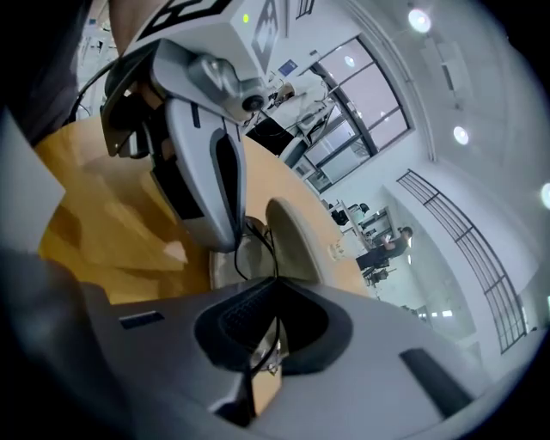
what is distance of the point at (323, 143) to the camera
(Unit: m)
Somewhere near 3.81m.
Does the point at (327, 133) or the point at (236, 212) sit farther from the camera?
Farther: the point at (327, 133)
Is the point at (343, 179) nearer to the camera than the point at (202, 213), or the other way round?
The nearer one is the point at (202, 213).
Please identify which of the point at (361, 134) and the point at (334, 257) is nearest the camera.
It looks like the point at (334, 257) is nearer.
